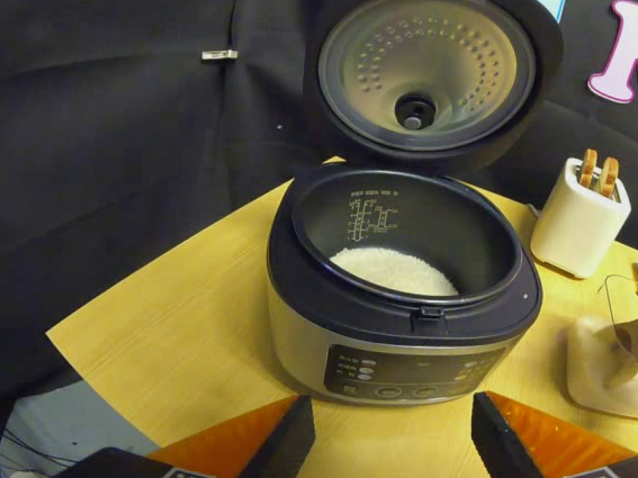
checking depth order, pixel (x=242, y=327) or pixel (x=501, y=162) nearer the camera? pixel (x=242, y=327)
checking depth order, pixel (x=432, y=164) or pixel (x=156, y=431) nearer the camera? pixel (x=156, y=431)
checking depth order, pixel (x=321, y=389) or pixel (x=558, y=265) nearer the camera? pixel (x=321, y=389)
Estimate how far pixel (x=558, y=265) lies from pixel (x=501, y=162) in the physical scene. about 14.1 in
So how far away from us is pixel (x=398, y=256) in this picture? about 16.9 in
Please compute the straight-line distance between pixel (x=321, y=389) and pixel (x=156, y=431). about 6.5 in
